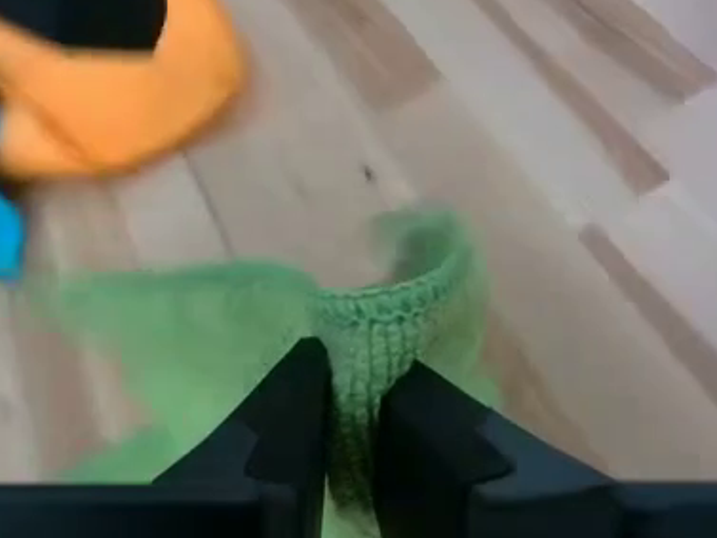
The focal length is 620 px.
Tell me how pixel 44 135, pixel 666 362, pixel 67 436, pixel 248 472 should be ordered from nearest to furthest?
1. pixel 248 472
2. pixel 666 362
3. pixel 67 436
4. pixel 44 135

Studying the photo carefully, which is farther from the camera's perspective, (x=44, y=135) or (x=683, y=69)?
(x=44, y=135)

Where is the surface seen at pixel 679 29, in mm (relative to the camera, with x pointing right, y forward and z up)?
(139, 285, 105)

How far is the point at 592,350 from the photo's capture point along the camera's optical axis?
244 millimetres

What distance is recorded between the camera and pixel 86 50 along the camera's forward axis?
16.1 centimetres

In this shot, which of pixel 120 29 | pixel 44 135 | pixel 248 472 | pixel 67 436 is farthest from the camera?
pixel 44 135

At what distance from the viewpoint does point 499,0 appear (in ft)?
1.026

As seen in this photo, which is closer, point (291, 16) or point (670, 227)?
point (670, 227)

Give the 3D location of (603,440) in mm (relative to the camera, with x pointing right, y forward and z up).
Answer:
(86, 232, -61)

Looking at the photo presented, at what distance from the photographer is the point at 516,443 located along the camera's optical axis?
6.9cm

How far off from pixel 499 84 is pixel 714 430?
0.546ft

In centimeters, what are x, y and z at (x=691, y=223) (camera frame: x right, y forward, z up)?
(12.6, 25.3, 1.8)

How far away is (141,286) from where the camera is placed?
0.297 m

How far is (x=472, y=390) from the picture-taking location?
0.815 ft

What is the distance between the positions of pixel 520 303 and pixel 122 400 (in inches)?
7.16

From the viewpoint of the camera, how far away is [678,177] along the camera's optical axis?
26.1cm

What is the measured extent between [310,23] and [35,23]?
0.208 metres

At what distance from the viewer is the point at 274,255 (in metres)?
0.288

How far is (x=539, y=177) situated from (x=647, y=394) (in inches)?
3.79

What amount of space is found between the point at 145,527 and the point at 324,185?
0.268 metres

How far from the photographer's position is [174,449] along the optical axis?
0.262m

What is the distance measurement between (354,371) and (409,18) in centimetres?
27.3

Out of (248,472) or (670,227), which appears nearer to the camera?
(248,472)
